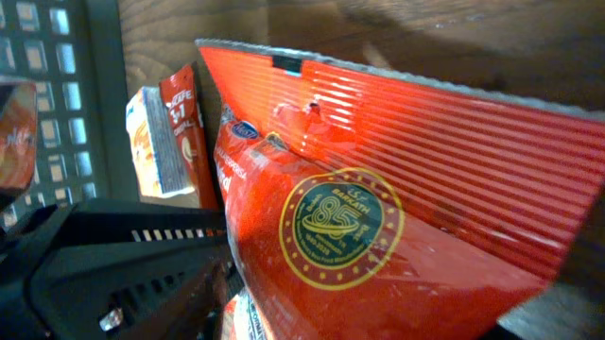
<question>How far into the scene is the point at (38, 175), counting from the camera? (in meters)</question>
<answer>The point at (38, 175) lies at roughly 0.302 m from the camera.</answer>
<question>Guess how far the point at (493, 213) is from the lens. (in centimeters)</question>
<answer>The point at (493, 213) is at a depth of 6.6 cm.</answer>
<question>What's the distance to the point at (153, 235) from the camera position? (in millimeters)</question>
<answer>In camera coordinates, the point at (153, 235) has a depth of 146 mm.</answer>
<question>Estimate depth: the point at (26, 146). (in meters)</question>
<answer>The range from the camera to the point at (26, 146) is 0.120 m.</answer>
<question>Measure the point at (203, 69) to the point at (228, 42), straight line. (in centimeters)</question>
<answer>Straight-line distance, the point at (203, 69) to the point at (228, 42): 3.4 cm.</answer>
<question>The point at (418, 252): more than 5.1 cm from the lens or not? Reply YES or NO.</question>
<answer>YES</answer>
